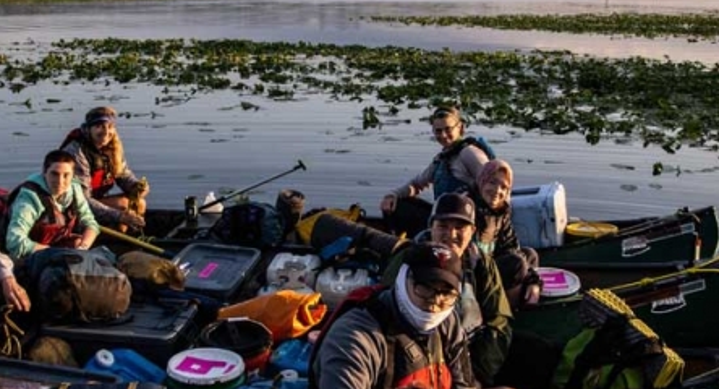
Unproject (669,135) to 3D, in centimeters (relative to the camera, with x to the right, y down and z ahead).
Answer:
(625, -118, 1791)

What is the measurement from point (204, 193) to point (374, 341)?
9.85 meters

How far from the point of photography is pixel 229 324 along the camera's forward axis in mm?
6078

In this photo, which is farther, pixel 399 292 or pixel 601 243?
pixel 601 243

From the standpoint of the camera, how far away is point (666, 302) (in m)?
7.47

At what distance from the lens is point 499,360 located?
18.4 ft

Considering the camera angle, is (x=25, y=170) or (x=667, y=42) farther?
(x=667, y=42)

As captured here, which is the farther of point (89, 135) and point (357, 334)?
point (89, 135)

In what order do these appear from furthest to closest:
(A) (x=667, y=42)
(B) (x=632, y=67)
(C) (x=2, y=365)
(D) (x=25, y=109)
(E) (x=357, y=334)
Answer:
(A) (x=667, y=42) → (B) (x=632, y=67) → (D) (x=25, y=109) → (C) (x=2, y=365) → (E) (x=357, y=334)

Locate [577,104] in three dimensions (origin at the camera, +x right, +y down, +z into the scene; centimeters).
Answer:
(532, -218, 2167)

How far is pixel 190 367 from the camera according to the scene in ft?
17.4

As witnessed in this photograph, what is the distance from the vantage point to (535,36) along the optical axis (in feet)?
152

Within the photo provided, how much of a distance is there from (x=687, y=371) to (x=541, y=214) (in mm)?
2987

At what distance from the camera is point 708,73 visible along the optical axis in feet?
86.8

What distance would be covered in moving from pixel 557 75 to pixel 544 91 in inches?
148

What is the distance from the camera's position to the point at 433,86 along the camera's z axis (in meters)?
23.9

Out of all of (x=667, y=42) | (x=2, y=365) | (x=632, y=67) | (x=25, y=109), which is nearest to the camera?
(x=2, y=365)

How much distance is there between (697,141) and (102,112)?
12.3 metres

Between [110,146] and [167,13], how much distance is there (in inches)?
2530

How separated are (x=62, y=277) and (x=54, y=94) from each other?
18148 millimetres

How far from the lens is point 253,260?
25.9ft

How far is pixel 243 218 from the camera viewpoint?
28.6 ft

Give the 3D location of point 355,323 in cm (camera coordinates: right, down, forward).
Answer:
(-2, 59, 394)
